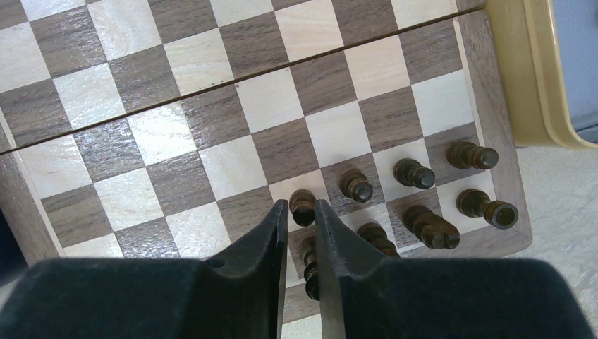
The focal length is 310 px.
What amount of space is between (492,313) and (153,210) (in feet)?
0.576

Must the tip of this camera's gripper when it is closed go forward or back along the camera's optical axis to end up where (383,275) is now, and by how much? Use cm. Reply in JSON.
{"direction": "back", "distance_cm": 11.1}

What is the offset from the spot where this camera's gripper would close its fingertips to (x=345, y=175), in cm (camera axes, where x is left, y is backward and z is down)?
(-2.4, -2.4, -1.5)

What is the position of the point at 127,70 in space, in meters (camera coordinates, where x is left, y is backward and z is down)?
(0.094, -0.161, -0.055)

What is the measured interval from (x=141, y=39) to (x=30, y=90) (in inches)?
2.55

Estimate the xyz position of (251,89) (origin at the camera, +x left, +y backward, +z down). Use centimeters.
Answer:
(2.9, -16.5, -4.6)

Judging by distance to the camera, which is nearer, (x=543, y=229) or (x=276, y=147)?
(x=276, y=147)

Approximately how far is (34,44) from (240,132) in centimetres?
11.4

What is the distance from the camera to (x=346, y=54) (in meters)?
0.165

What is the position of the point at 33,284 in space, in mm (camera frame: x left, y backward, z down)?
(29, -32, 12)

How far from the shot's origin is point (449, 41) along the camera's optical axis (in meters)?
0.166

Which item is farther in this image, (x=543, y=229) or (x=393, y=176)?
(x=543, y=229)

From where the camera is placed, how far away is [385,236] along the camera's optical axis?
0.172 m

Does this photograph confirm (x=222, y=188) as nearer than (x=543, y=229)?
Yes

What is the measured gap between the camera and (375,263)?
0.074 metres

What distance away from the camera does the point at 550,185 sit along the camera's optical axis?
207 mm

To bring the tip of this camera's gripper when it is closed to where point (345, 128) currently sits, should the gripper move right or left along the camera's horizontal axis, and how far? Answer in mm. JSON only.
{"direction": "right", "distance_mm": 24}

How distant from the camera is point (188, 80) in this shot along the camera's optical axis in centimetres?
16.3

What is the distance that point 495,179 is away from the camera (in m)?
0.178

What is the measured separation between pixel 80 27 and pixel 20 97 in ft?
0.161

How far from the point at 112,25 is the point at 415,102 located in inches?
6.56

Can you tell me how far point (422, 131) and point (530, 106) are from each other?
5.6 centimetres

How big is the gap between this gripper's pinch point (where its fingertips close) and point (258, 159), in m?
0.039

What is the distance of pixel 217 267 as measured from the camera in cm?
6.8

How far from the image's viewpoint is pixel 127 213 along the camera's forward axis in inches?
6.74
